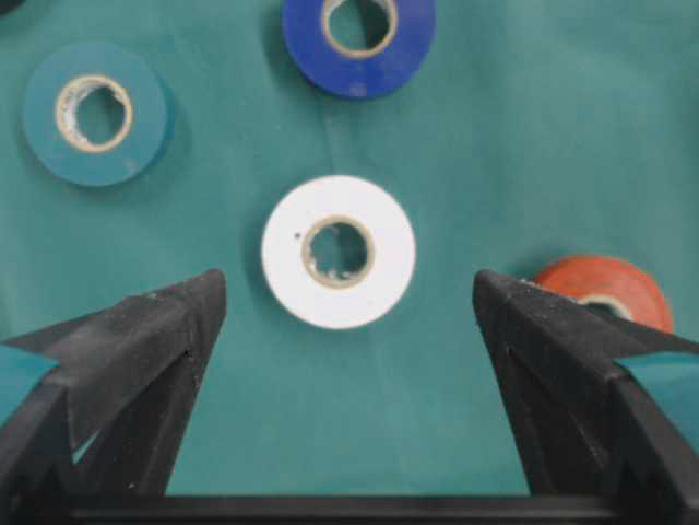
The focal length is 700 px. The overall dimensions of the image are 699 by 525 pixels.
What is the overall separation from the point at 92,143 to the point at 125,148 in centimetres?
2.7

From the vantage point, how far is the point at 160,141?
35.0 cm

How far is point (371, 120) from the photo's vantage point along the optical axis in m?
0.366

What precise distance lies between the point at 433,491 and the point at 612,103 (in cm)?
22.9

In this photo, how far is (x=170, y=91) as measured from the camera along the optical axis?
364mm

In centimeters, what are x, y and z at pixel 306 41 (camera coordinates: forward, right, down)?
(34.8, -1.7, -10.8)

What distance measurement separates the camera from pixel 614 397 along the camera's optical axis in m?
0.092

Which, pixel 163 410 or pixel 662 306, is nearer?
pixel 163 410

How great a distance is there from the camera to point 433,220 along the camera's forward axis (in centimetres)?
36.9

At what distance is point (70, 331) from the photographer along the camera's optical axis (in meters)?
0.116

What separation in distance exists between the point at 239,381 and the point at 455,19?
223 mm

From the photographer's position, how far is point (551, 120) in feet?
1.203

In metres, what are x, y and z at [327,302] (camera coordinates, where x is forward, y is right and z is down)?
(0.350, -0.007, 0.023)

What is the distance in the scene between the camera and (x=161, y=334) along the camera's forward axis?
12.4 centimetres

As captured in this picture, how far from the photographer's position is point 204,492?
1.236 feet

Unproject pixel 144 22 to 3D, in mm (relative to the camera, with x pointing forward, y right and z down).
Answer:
(362, -102, -122)

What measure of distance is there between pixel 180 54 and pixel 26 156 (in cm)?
9.8

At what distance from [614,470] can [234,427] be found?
304 mm

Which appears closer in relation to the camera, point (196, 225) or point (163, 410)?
point (163, 410)

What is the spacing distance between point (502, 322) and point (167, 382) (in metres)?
0.069

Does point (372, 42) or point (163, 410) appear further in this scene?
point (372, 42)
